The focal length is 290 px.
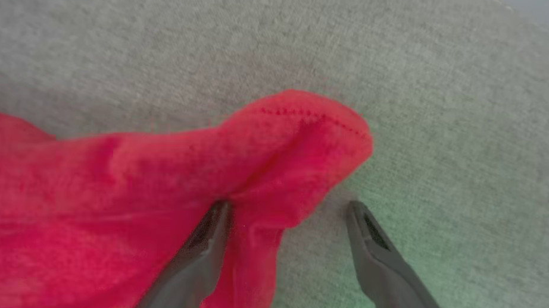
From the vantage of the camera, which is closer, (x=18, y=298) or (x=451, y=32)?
(x=18, y=298)

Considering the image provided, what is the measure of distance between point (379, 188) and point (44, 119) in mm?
125

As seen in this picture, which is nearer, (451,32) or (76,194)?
(76,194)

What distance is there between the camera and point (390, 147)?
0.366 ft

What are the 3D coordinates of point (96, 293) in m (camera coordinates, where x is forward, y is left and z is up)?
(0.097, 0.059, -0.046)

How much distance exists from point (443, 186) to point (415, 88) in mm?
40

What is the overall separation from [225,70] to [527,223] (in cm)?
13.2

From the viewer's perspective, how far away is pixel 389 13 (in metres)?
0.12

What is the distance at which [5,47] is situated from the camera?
0.349ft

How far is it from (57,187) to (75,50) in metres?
0.05

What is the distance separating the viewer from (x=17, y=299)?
0.09 meters

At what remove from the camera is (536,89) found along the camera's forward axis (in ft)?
0.39

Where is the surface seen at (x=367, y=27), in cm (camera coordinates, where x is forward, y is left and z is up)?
(11.6, -3.7, 5.1)

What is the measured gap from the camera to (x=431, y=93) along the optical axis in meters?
0.12

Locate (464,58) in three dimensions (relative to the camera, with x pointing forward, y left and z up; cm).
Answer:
(11.7, -7.8, 3.9)

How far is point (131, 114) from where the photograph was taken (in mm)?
108

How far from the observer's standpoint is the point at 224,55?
0.11m

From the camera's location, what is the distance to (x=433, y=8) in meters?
0.12

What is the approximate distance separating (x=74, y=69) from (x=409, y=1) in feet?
0.44

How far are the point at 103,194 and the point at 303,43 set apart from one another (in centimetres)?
8.8
